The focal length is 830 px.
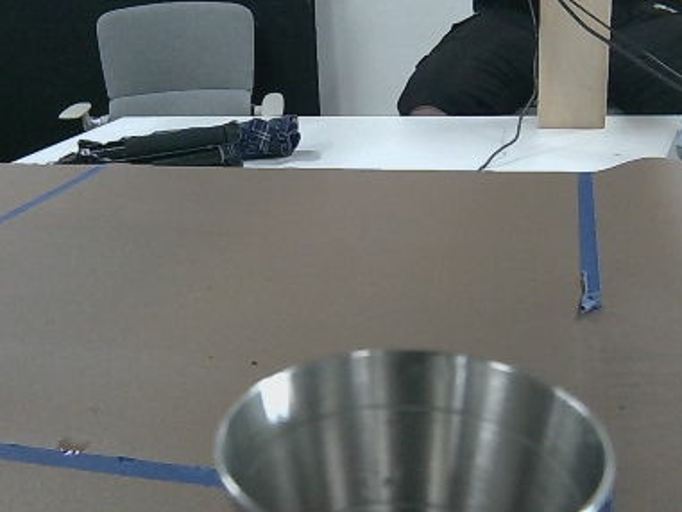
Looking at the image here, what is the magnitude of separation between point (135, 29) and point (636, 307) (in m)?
2.13

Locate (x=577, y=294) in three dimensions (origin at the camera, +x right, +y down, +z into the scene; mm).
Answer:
(119, 19, 423)

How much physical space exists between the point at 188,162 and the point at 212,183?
1.232ft

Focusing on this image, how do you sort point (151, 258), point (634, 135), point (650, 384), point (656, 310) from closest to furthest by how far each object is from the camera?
point (650, 384) → point (656, 310) → point (151, 258) → point (634, 135)

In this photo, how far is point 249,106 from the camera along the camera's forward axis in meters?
2.34

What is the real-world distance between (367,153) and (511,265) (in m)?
0.69

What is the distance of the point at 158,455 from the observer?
1.016 feet

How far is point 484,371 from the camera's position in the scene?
220 mm

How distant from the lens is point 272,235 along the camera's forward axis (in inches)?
20.96

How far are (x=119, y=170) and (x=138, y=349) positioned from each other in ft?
1.12

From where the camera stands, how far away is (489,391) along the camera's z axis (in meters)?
0.22

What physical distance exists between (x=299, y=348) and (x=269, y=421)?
17.1 cm

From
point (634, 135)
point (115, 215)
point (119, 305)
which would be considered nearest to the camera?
point (119, 305)

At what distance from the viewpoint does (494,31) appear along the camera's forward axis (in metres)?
1.49

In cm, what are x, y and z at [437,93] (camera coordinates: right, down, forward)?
(16.0, -26.8, 137.5)

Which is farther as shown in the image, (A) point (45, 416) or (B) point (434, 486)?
(A) point (45, 416)

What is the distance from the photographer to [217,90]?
2.35 m

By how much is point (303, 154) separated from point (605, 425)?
2.849ft

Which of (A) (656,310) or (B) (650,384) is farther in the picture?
(A) (656,310)

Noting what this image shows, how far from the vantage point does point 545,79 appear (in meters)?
1.19

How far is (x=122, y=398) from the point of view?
351mm

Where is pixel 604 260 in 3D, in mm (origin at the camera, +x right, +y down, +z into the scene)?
(146, 2, 463)

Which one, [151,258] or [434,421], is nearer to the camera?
[434,421]
